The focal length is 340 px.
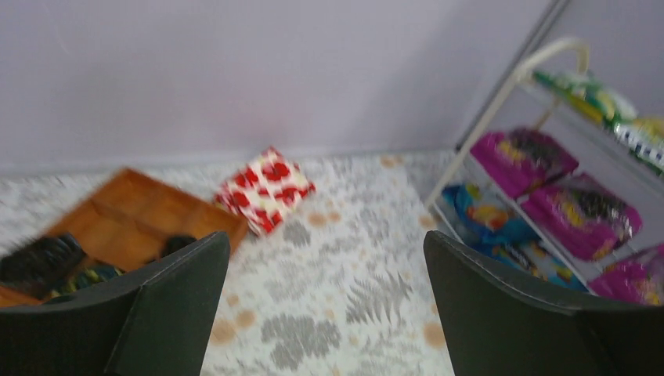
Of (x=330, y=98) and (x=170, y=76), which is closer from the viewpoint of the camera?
(x=170, y=76)

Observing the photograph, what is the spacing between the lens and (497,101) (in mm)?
599

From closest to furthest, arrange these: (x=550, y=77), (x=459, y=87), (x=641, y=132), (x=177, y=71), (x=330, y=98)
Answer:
(x=641, y=132), (x=550, y=77), (x=177, y=71), (x=330, y=98), (x=459, y=87)

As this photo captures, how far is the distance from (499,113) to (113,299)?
104.0 cm

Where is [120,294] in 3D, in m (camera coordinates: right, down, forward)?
(-0.049, 0.023, 0.076)

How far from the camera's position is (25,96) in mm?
539

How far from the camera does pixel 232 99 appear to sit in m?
0.670

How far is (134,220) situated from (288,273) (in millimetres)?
279

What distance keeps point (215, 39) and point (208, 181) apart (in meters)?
0.282

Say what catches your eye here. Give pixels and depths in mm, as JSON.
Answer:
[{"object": "magenta bags", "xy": [527, 153], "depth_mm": 617}]

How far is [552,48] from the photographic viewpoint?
54.8 cm

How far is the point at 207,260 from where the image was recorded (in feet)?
0.400

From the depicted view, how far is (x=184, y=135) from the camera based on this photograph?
69.2 centimetres

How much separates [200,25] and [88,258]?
403mm

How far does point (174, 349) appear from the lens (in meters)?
0.096

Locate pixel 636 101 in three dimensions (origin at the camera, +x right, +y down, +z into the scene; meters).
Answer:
(0.604, -0.180, 0.663)

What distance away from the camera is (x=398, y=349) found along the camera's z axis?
0.568 metres

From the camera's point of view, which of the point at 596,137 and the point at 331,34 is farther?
the point at 331,34
